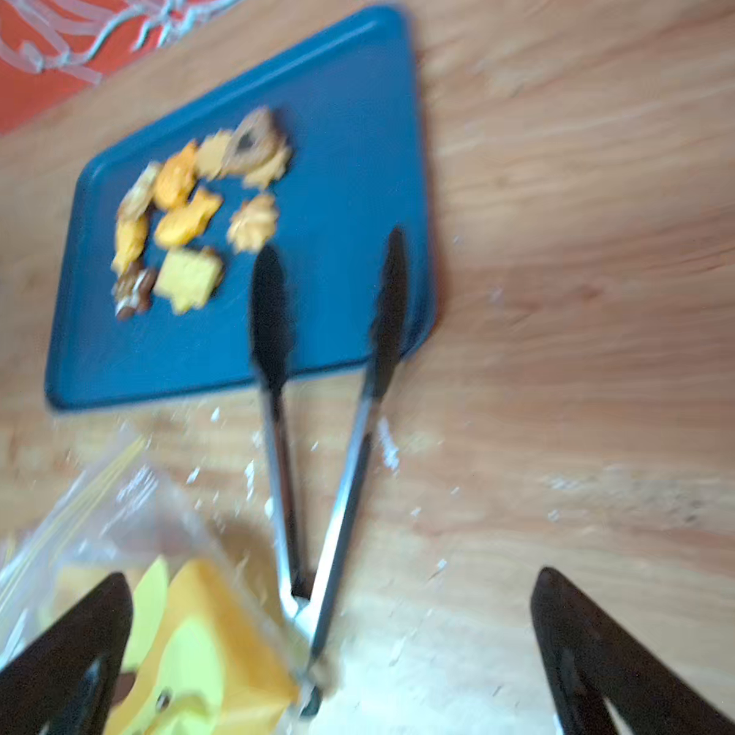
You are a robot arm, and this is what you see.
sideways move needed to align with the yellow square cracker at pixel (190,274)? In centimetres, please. Left: 12.1 cm.
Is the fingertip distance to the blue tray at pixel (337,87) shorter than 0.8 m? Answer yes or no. Yes.
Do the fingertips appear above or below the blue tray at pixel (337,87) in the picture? Below.
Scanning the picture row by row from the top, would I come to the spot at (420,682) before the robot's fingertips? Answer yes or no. No.
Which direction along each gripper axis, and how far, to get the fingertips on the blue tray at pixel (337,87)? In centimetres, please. Left: 0.1 cm, up: 12.1 cm, forward: 32.3 cm.
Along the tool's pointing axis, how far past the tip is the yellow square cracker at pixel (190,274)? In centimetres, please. Around 26.7 cm.
